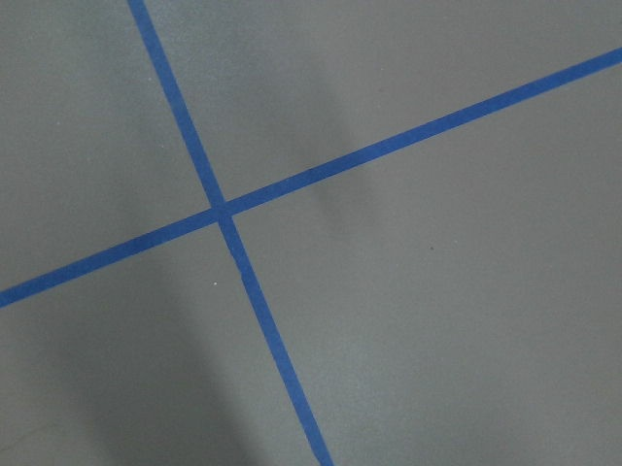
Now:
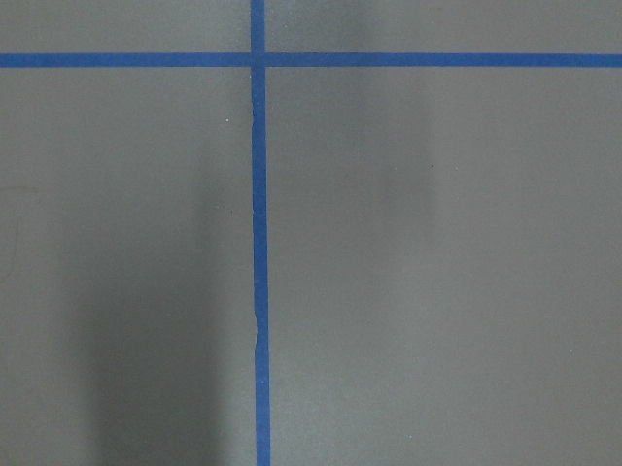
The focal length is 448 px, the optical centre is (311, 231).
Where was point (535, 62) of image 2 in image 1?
[493, 107]
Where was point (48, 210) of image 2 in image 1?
[74, 439]
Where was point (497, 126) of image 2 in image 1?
[479, 185]
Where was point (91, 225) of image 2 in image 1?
[123, 437]
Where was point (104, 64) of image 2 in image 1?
[71, 276]
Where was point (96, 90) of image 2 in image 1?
[74, 305]
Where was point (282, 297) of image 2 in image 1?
[333, 431]
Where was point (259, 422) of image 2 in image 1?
out of view
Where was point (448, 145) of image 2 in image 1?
[438, 221]
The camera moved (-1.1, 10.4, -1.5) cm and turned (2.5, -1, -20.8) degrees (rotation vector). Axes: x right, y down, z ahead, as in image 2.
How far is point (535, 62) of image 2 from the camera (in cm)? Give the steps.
In image 1: (493, 107)
Lens distortion: small
Corrected for the turn = (493, 107) rotated by (-2.5, 1, 20.8) degrees = (529, 200)
Disparity in y = 200 - 62 = 138 px
Pixels from centre = 200 - 231 = -31 px
Depth = (focal length · move down - pixels from centre · move ahead) / disparity = (448 · 10.4 - (-31) · (-1.5)) / 138 = (4659.2 - 46.5) / 138 = 4612.7 / 138 = 33.4 cm
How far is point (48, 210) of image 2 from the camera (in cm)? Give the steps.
In image 1: (74, 439)
Lens distortion: small
Corrected for the turn = (74, 439) rotated by (-2.5, 1, 20.8) degrees = (18, 363)
Disparity in y = 363 - 210 = 153 px
Pixels from centre = 363 - 231 = 132 px
Depth = (focal length · move down - pixels from centre · move ahead) / disparity = (448 · 10.4 - 132 · (-1.5)) / 153 = (4659.2 - (-198)) / 153 = 4857.2 / 153 = 31.7 cm
